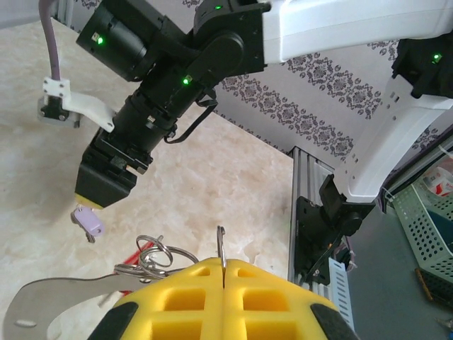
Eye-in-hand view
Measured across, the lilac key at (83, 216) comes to 2.2 centimetres.
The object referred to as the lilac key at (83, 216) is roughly 4.8 centimetres long.
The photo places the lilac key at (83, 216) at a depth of 37.3 centimetres.
